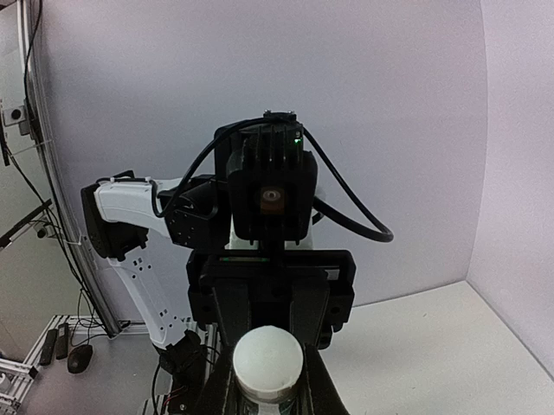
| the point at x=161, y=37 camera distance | 0.502 m |
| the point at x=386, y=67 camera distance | 0.548 m |
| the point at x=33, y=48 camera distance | 0.453 m |
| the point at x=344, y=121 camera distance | 0.587 m |
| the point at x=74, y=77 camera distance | 0.511 m |
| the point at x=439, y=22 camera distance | 0.509 m |
